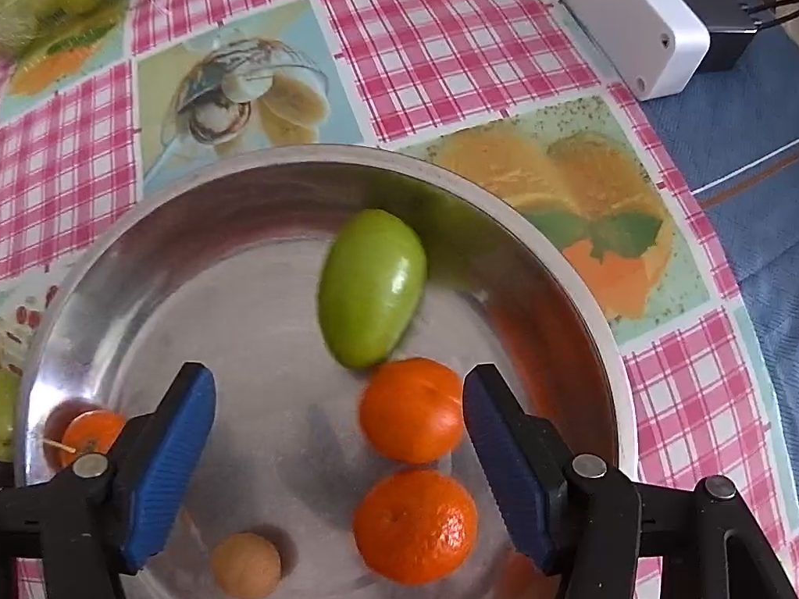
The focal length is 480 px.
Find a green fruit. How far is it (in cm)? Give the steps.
Location: (371, 287)
Edges: (333, 358), (402, 221)
Apparent span = sqrt((402 - 333)**2 + (358 - 221)**2) = 153 px
Physical span ~ 5.4 cm
Depth = focal length * physical span / apparent span = 480 * 5.4 / 153 = 16.9 cm
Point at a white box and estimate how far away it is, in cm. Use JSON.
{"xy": [623, 14], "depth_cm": 19.3}
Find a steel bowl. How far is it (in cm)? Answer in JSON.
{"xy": [483, 194], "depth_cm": 16.6}
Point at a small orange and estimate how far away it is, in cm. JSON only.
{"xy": [92, 432], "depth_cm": 16.1}
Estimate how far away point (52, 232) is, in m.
0.237
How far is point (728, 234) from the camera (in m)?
0.171
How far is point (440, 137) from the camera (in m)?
0.215
